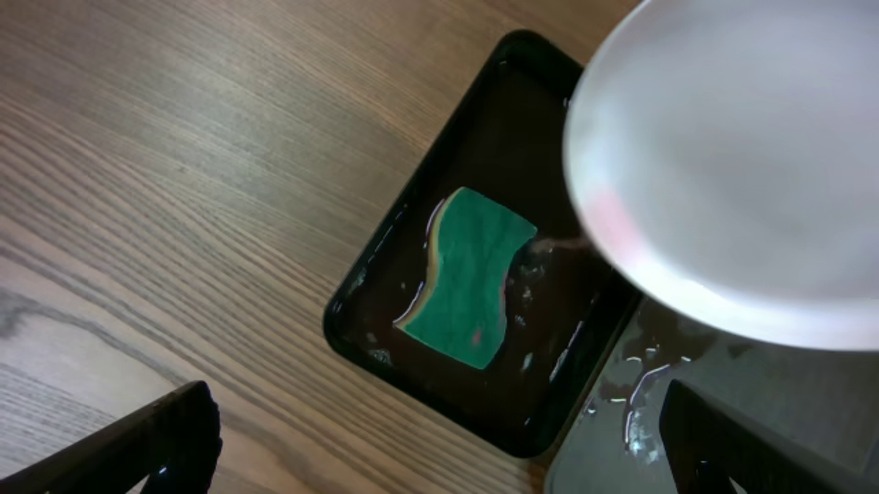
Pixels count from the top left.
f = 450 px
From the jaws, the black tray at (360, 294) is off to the left as seen in the photo.
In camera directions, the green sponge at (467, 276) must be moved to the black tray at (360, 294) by 8.0 cm left, 1.3 cm down and 0.7 cm back.
